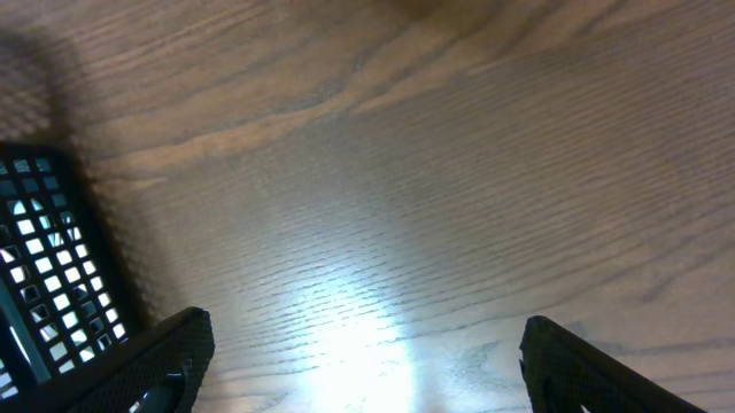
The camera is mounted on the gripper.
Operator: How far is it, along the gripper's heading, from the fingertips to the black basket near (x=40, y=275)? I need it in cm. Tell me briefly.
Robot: Approx. 10.5 centimeters.
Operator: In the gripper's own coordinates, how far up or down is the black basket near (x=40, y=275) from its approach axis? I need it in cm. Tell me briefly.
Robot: It's 5.6 centimeters down in the gripper's frame.
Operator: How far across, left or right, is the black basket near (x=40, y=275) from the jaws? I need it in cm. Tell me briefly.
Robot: Something like 18.9 centimeters left.
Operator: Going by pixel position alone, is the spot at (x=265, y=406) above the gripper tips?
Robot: No.
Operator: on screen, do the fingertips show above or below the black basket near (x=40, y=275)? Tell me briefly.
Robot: In the shot, the fingertips are below the black basket near (x=40, y=275).
